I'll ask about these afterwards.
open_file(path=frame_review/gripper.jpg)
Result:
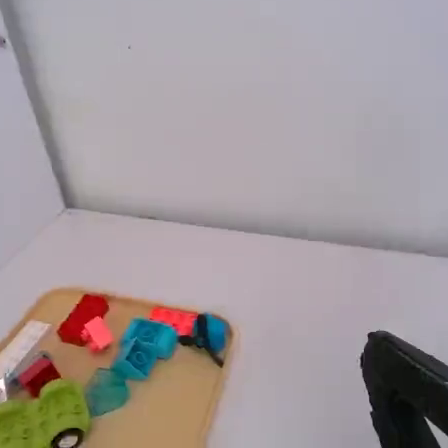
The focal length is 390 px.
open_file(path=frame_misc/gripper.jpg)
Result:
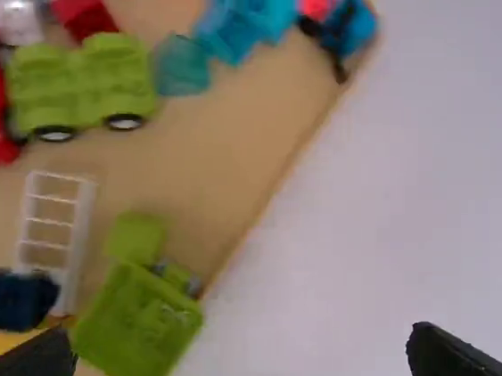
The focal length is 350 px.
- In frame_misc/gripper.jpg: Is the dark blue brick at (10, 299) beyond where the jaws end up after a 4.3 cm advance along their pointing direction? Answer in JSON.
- {"estimate": true}
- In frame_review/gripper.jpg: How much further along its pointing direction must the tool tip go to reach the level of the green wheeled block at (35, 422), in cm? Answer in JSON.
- {"estimate_cm": 16.7}
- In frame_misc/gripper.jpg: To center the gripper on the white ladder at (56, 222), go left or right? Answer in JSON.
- {"estimate": "left"}
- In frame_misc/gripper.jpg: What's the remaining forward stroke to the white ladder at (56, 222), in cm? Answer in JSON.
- {"estimate_cm": 15.0}
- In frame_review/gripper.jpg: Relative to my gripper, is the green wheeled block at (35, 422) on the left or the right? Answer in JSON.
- {"estimate": "left"}
